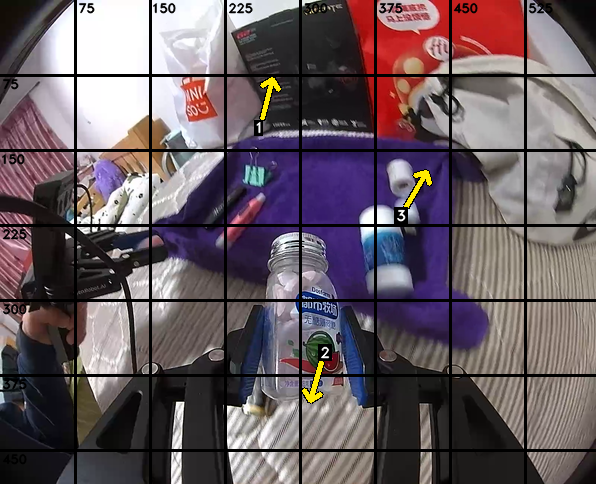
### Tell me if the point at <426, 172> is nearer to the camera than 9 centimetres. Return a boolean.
false

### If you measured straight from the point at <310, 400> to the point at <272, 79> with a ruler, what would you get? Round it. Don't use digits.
forty-five centimetres

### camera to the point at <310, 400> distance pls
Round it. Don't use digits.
fifteen centimetres

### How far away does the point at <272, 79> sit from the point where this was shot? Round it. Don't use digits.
thirty-one centimetres

